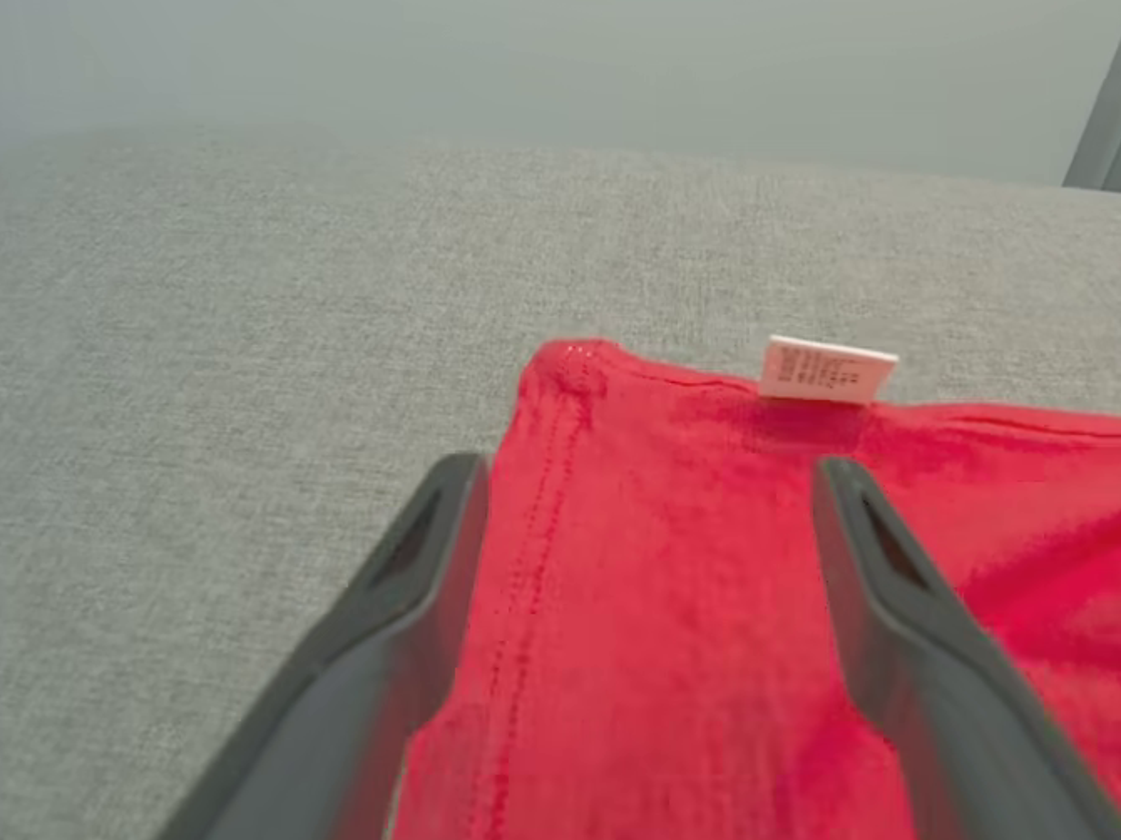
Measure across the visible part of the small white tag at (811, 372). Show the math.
True size ≈ 2.9 cm
Edge pixels: (761, 364), (885, 385)
Apparent size = √((885 - 761)² + (385 - 364)²) = 126 px
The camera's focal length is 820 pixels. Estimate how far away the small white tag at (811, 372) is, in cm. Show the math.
Depth = focal length · true size / apparent size = 820 · 2.9 / 126 = 18.9 cm
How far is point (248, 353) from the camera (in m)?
0.218
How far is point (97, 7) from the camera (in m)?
0.596
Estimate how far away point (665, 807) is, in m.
0.133
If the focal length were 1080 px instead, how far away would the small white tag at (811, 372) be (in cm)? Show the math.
Depth = focal length · true size / apparent size = 1080 · 2.9 / 126 = 24.9 cm
